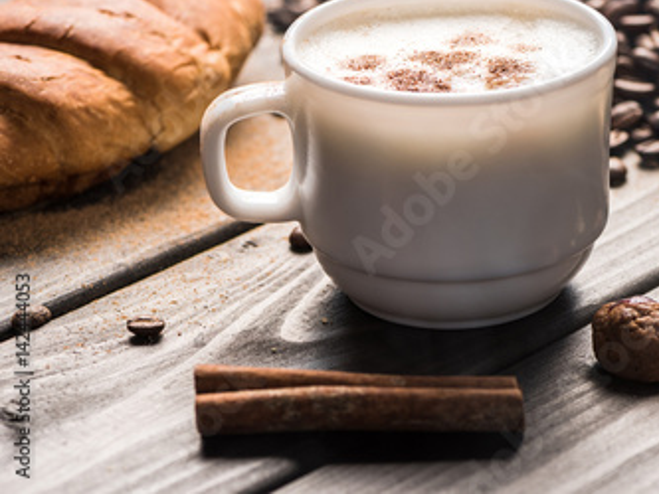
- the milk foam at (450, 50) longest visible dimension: 79mm
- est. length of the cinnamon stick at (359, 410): 79mm
